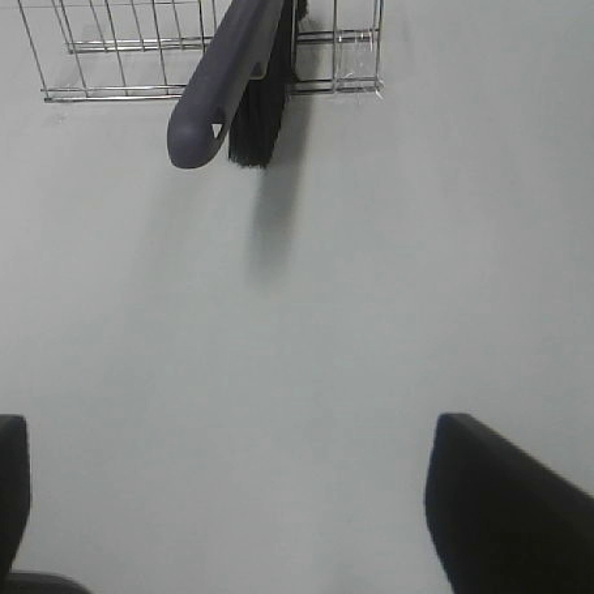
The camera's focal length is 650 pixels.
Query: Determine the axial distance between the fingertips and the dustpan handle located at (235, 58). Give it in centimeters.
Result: 28.4
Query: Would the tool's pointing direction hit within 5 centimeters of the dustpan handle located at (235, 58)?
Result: No
